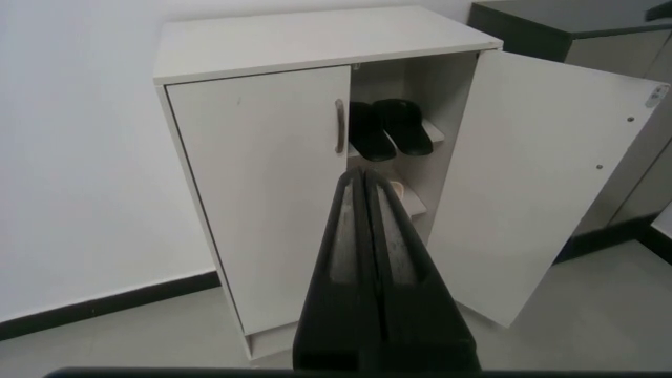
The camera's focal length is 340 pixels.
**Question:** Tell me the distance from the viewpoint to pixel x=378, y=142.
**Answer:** ~591 mm

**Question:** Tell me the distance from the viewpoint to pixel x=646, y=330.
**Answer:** ~891 mm

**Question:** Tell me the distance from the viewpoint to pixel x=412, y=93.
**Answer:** ~702 mm

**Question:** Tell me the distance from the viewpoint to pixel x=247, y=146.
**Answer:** ~431 mm

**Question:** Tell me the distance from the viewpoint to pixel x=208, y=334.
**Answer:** ~834 mm

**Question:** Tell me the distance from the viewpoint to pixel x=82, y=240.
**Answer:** ~724 mm

